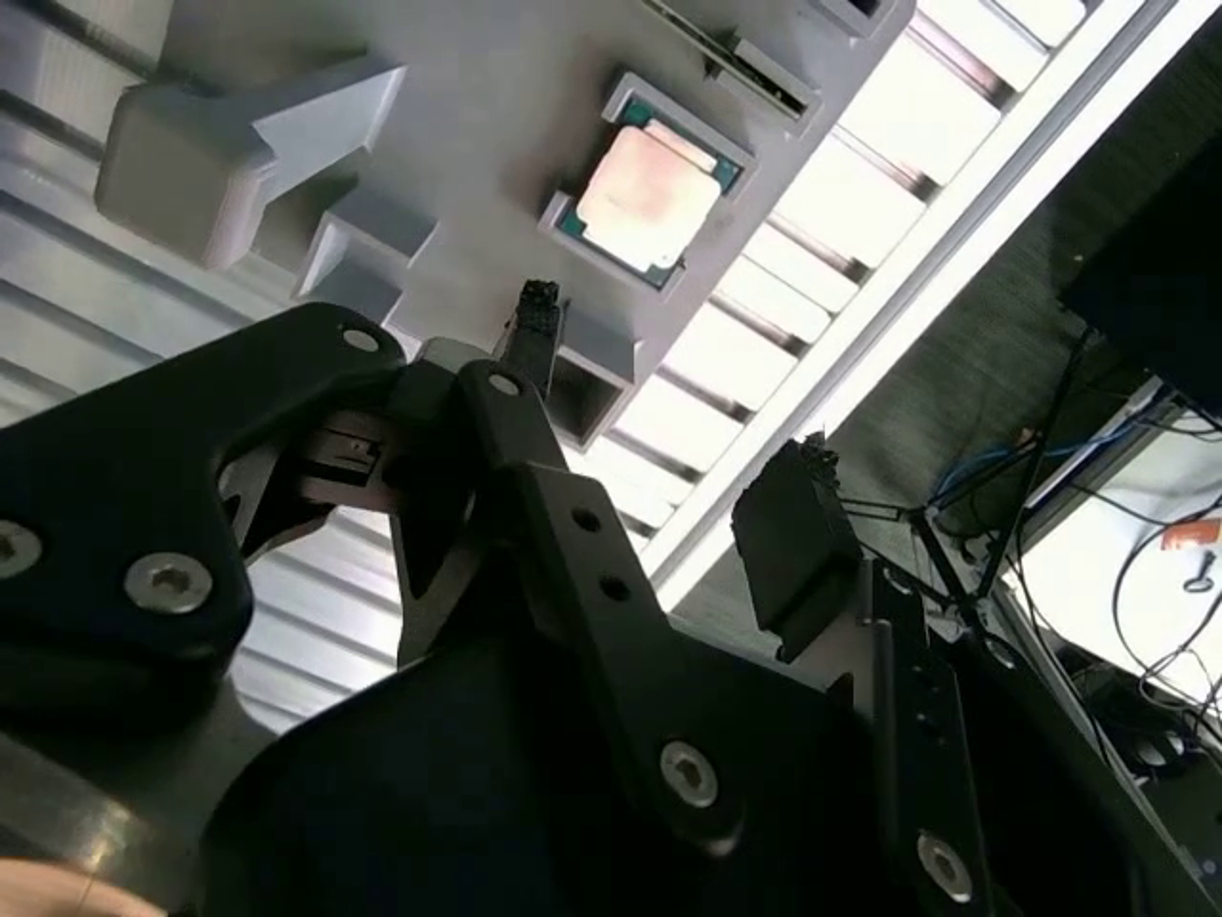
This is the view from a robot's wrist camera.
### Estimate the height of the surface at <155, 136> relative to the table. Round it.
14 centimeters

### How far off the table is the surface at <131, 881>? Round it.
27 centimeters

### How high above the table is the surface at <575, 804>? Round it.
26 centimeters

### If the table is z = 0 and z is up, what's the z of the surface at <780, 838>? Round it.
26 centimeters

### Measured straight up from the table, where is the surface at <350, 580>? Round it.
0 centimeters

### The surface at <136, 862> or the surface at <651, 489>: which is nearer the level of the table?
the surface at <651, 489>

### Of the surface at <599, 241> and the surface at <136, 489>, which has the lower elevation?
the surface at <599, 241>

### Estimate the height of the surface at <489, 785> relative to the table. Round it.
26 centimeters

